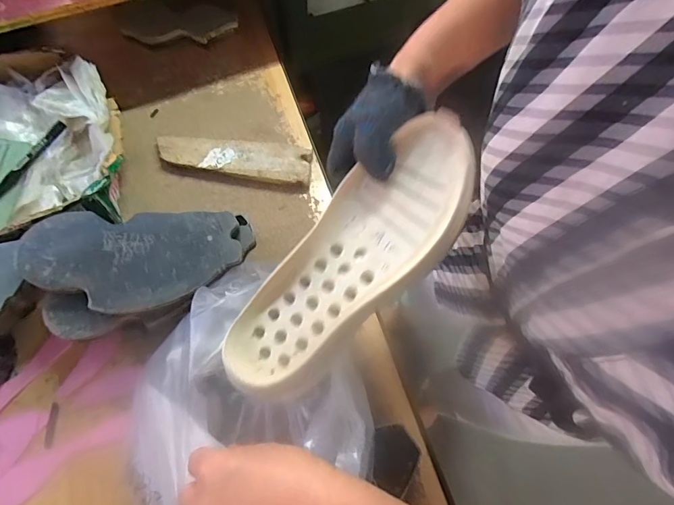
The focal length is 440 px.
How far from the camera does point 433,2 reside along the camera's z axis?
151.7cm

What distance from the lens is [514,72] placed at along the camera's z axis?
0.761ft

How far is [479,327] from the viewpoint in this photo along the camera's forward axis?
454 mm

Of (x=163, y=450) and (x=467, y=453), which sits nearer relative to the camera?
(x=163, y=450)

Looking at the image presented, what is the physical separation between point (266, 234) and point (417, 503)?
1.246ft

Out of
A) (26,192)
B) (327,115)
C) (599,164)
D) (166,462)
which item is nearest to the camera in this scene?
(599,164)

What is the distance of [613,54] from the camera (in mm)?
184

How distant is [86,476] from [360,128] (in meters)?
0.481

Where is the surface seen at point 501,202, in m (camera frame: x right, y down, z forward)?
(0.098, -0.030, 0.263)

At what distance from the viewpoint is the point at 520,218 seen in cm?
25.4

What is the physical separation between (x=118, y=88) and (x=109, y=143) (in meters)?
0.151

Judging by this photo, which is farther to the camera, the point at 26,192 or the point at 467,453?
the point at 467,453

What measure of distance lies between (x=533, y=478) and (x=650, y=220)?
3.836ft

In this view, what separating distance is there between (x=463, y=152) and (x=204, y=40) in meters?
0.596

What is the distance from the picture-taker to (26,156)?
614 mm

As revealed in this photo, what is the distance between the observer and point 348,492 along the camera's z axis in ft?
0.869

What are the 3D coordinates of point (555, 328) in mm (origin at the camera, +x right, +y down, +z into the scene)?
(124, 43, 250)

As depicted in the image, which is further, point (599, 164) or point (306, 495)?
point (306, 495)

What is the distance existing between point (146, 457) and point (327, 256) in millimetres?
272

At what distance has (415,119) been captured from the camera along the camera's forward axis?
0.366 metres

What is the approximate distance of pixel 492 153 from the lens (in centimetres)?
25.6

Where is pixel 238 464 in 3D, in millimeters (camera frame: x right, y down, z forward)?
(-62, 134, 279)

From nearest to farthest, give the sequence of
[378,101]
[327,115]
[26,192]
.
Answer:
1. [378,101]
2. [26,192]
3. [327,115]
